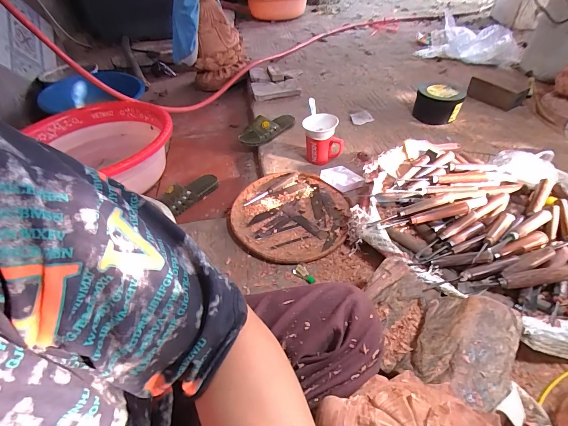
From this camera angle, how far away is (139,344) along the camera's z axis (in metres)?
0.179

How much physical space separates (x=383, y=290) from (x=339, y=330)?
17.1 cm

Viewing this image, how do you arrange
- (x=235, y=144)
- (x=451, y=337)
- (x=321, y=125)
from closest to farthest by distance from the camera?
1. (x=451, y=337)
2. (x=321, y=125)
3. (x=235, y=144)

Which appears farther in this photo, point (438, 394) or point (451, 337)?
point (451, 337)

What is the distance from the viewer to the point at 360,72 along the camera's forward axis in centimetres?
142.2

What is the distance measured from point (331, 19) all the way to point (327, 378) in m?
2.577

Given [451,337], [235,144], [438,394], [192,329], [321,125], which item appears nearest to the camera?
[192,329]

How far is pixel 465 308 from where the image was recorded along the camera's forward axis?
435 millimetres

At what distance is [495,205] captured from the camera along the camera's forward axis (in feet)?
2.066

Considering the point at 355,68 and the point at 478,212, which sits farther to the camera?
the point at 355,68

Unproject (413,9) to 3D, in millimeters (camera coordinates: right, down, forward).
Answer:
(969, -1528, 2242)

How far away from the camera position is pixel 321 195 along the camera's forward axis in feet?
2.576

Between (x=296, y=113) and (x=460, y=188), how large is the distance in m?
0.694

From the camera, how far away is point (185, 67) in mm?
1470

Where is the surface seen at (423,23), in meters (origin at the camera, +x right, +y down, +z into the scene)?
(0.899, -1.225, 1.936)

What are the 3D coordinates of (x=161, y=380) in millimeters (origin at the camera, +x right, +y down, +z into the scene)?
(-87, 120, 214)

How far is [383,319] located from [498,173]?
1.569 ft

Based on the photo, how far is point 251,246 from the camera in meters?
0.669

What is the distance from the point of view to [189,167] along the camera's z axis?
1.039m

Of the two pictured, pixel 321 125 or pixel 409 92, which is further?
pixel 409 92

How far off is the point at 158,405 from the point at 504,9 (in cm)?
238.3

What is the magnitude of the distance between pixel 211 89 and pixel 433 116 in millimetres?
1008

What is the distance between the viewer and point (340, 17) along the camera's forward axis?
2.217 m
